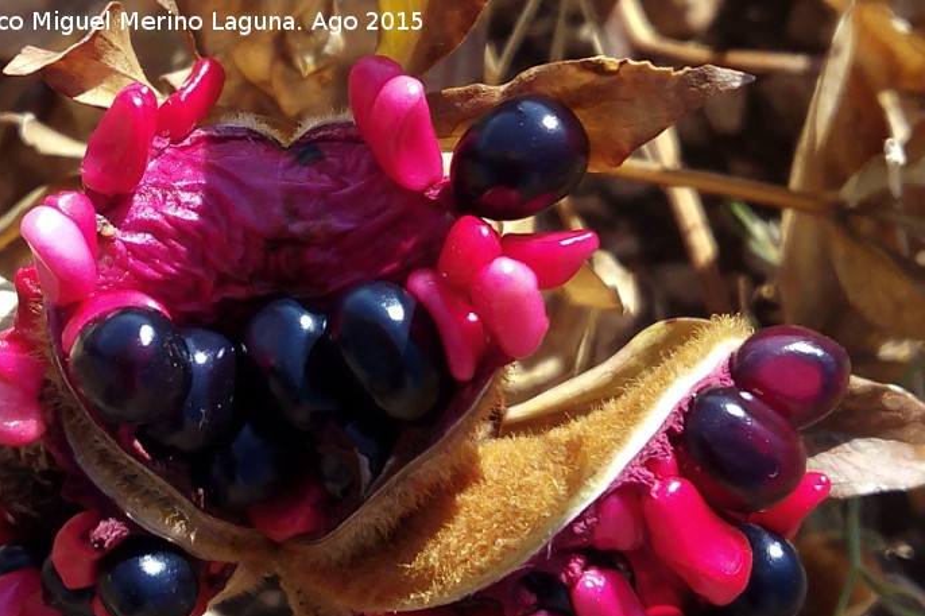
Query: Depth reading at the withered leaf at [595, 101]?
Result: The estimated depth of the withered leaf at [595, 101] from the camera is 4.2 inches.
